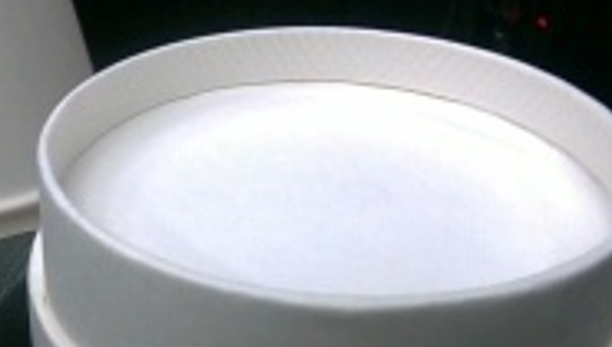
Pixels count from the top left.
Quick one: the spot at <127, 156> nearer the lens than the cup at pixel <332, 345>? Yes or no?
No.
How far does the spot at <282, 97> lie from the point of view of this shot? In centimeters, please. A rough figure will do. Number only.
10
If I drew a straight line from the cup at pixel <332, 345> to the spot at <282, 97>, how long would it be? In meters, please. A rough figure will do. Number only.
0.05
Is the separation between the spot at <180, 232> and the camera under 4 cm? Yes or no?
No.
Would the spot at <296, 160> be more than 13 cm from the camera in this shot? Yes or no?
No.
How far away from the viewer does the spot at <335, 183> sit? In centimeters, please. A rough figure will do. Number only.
8
